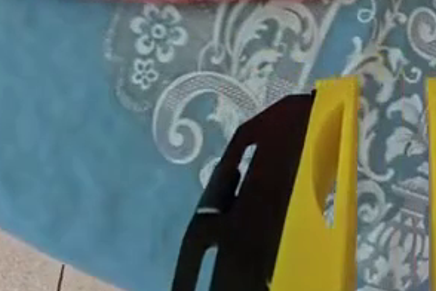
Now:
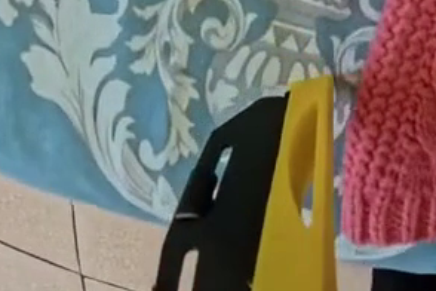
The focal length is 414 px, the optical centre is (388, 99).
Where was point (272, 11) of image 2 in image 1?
[401, 202]
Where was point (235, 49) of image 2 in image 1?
[377, 224]
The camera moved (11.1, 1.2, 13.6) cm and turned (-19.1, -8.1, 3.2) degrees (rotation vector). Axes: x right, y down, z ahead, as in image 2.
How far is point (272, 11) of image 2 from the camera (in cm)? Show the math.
In image 1: (401, 202)
Lens distortion: too large to triangulate
Estimated depth: about 18.4 cm
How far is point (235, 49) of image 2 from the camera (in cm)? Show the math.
In image 1: (377, 224)
Lens distortion: too large to triangulate
Estimated depth: about 18.6 cm
